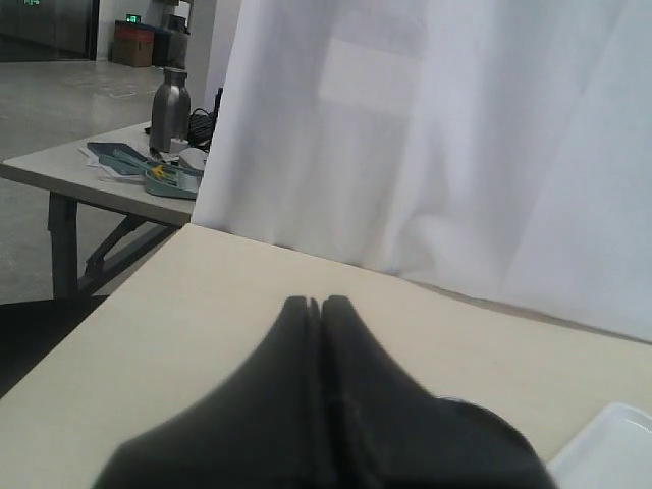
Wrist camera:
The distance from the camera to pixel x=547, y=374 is 55.0 centimetres.
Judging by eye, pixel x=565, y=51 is 58.5 centimetres from the camera.
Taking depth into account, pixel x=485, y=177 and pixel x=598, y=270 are 18.8 centimetres apart.
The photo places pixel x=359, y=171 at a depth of 67.4 centimetres.
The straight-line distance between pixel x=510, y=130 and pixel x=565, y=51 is 10.4 centimetres.
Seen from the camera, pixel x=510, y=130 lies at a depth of 61.9 centimetres.
